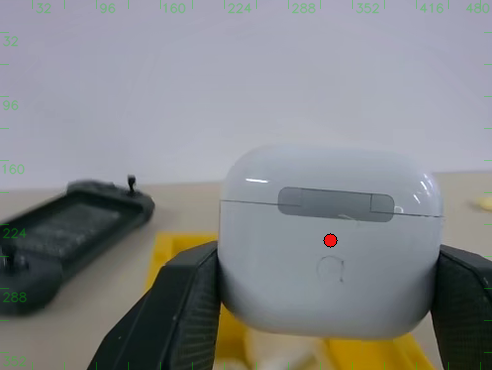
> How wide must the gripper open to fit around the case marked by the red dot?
5.0 cm
